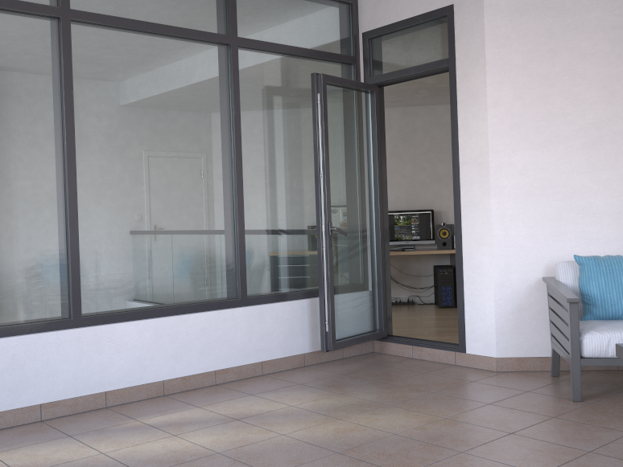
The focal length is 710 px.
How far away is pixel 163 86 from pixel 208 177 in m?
0.68

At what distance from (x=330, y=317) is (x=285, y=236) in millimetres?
691

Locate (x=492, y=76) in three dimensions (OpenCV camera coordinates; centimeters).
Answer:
(124, -108, 495)

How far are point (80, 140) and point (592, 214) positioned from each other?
11.1 ft

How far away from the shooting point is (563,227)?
4943 mm

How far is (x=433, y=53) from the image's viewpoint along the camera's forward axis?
209 inches

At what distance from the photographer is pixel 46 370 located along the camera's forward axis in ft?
13.2

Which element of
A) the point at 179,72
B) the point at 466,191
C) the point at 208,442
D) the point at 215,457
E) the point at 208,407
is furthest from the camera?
the point at 466,191

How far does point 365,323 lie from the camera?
5.58 m

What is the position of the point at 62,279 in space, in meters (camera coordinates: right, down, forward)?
(-1.48, 0.27, 4.17)

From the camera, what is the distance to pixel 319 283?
5.18m

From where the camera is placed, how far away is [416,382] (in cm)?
475

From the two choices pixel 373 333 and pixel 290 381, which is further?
pixel 373 333

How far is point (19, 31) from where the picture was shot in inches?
158

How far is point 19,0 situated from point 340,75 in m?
2.57

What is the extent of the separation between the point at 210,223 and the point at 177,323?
0.73 meters

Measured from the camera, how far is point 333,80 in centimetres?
523

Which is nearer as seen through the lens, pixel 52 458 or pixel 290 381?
pixel 52 458

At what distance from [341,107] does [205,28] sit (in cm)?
118

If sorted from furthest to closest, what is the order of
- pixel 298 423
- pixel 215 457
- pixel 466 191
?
1. pixel 466 191
2. pixel 298 423
3. pixel 215 457

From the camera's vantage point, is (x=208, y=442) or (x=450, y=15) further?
(x=450, y=15)

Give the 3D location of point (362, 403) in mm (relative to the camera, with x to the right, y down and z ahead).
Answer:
(300, 1002, 4244)

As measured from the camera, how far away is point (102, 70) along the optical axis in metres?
4.35
